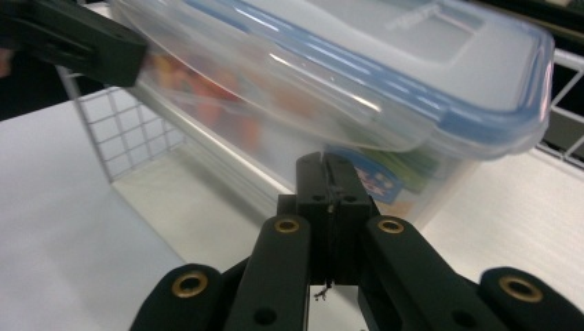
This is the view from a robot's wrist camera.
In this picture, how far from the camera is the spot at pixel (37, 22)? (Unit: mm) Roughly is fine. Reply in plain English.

Close to 121 mm.

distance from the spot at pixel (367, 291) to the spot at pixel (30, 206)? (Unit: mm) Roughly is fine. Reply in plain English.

About 394 mm, straight-line.

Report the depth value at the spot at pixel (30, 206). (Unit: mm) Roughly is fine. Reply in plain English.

325 mm.

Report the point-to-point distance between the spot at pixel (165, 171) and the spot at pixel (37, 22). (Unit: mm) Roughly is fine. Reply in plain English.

It's about 262 mm.

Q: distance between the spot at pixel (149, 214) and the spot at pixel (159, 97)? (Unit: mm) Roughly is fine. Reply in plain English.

It comes to 204 mm.

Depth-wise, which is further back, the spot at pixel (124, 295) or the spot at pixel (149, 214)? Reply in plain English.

The spot at pixel (149, 214).

